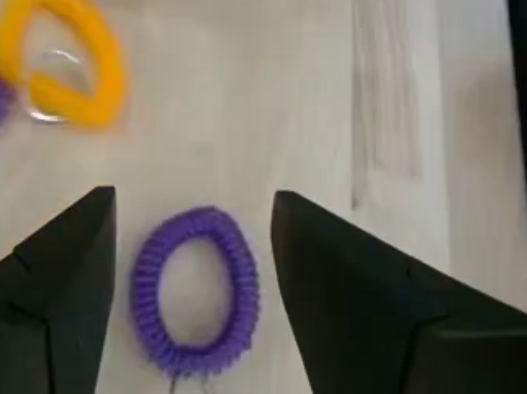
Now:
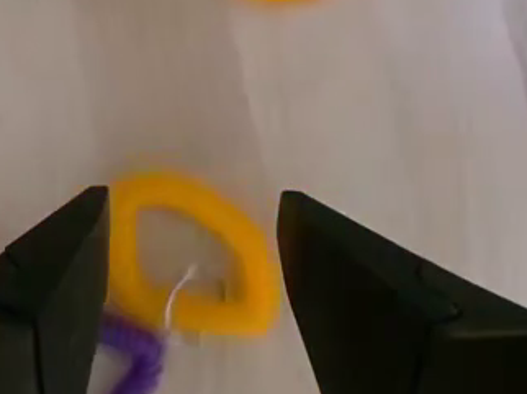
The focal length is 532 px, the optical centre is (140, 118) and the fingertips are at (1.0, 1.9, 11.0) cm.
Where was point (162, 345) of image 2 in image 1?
[11, 97]
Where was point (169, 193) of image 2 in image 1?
out of view
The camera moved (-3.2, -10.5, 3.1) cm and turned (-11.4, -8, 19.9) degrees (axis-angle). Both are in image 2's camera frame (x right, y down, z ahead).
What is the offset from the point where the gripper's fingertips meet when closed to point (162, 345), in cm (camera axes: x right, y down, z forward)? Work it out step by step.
In image 1: (11, 97)
Lens distortion: small
With the camera's turn undone = (11, 97) rotated by (11.4, 8, -19.9) degrees = (67, 25)
Parallax in y = 25 - 345 = -320 px
Pixels from centre = 25 - 118 = -93 px
Depth = (focal length * move down - pixels from centre * move ahead) / parallax = (532 * (-10.5) - (-93) * 3.1) / (-320) = (-5586 - (-288.3)) / (-320) = -5297.7 / (-320) = 16.6 cm
Right of the camera = (x - centre x) * depth / focal length = (162 - 140) * 16.6 / 532 = 0.7 cm
Down from the camera = (y - centre y) * depth / focal length = (345 - 118) * 16.6 / 532 = 7.1 cm
From the fingertips = (right, down, depth) - fingertips = (0.7, 7.1, 16.6) - (1.0, 1.9, 11.0) = (-0.3, 5.2, 5.6) cm
Between the fingers? no
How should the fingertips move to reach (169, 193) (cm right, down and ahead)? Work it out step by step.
In image 1: out of view, so can't triangulate
Depth: about 17.0 cm
Right of the camera = (x - centre x) * depth / focal length = (169 - 140) * 17.0 / 532 = 0.9 cm
Down from the camera = (y - centre y) * depth / focal length = (193 - 118) * 17.0 / 532 = 2.4 cm
From the fingertips = (right, down, depth) - fingertips = (0.9, 2.4, 17.0) - (1.0, 1.9, 11.0) = (-0.1, 0.5, 6.0) cm
Between the fingers? no
